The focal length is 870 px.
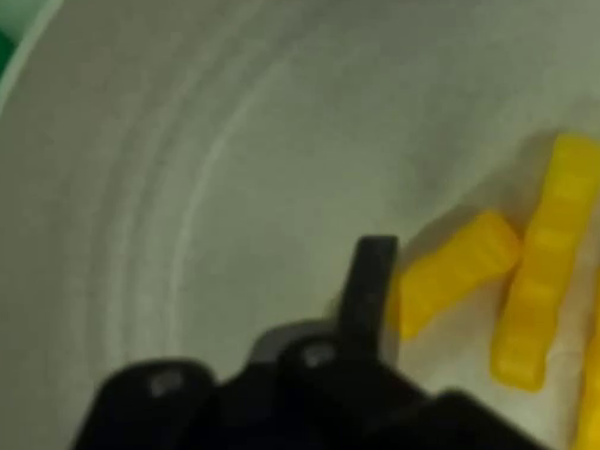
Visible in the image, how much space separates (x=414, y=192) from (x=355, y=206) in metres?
0.013

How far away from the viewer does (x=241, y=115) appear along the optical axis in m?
0.186

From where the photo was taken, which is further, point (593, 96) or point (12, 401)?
point (12, 401)

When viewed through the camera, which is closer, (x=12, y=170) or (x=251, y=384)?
(x=251, y=384)

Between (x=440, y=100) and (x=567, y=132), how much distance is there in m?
0.027

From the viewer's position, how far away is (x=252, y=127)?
18.7 centimetres

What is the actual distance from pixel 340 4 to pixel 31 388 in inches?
4.09

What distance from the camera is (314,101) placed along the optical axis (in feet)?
0.603

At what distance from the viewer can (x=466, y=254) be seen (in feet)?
0.589

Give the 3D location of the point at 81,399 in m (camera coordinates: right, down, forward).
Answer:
(-0.047, 0.038, 0.208)

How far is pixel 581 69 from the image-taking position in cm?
16.7

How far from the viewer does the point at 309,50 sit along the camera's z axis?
17.9 cm

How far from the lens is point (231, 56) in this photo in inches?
7.04

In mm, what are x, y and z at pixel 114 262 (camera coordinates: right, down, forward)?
(-39, 8, 200)

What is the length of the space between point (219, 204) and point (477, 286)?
0.191 ft

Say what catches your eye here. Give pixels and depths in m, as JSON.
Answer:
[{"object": "potato chips", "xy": [553, 262], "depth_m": 0.172}]

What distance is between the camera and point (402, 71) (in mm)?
178

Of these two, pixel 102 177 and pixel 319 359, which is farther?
pixel 102 177
